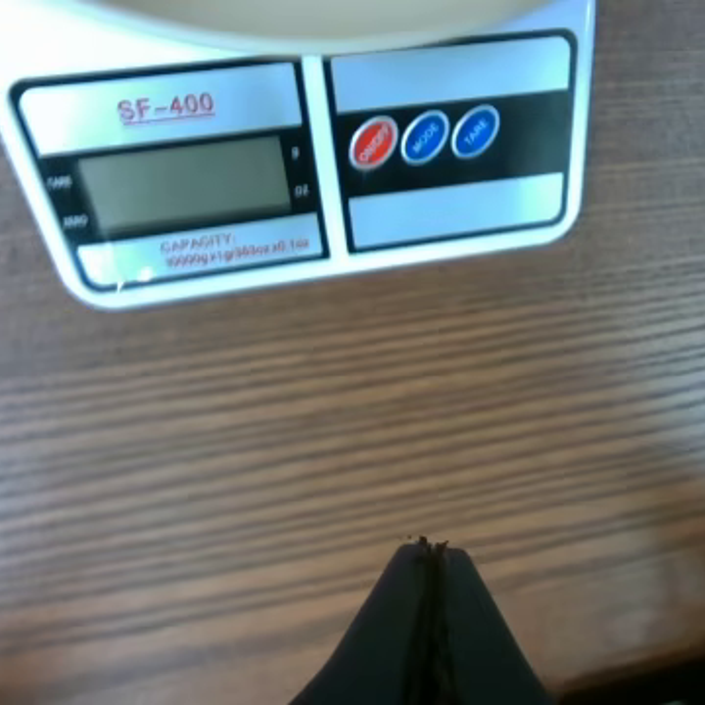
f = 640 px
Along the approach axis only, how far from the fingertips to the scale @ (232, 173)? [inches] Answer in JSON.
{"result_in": 4.0}
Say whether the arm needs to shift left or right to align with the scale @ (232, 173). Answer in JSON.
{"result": "left"}
